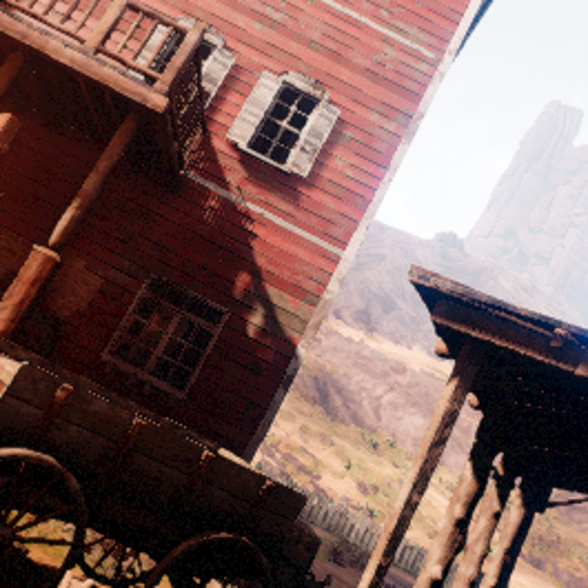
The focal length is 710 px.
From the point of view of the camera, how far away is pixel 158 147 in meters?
9.59

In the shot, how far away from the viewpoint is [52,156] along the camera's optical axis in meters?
11.4

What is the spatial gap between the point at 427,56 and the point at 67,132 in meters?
6.28

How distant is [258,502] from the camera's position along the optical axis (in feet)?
19.8

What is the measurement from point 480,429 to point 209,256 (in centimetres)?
515

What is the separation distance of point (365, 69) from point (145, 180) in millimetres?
4246

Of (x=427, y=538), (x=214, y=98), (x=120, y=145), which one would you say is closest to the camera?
(x=120, y=145)

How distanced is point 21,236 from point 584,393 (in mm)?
8411

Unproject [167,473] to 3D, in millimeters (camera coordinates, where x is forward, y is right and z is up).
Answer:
(5624, -973, -1369)

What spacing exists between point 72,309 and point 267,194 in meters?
3.55

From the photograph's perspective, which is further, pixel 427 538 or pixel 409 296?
pixel 409 296

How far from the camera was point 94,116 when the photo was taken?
9.66 meters

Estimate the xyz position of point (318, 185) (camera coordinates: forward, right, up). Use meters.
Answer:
(11.69, 0.41, 1.84)

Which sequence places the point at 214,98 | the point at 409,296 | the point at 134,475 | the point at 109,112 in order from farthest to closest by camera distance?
1. the point at 409,296
2. the point at 214,98
3. the point at 109,112
4. the point at 134,475

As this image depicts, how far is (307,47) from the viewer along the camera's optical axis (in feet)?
39.7

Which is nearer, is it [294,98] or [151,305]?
[151,305]

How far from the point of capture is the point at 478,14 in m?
13.8

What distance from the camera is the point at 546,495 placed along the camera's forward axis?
48.2 feet

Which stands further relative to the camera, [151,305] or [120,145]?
[151,305]

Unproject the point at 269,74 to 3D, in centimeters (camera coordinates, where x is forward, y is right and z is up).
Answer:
(1187, -41, 376)

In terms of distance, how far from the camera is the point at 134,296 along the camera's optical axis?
36.6 feet

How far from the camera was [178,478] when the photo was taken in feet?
18.6

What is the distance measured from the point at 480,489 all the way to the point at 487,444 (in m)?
0.49
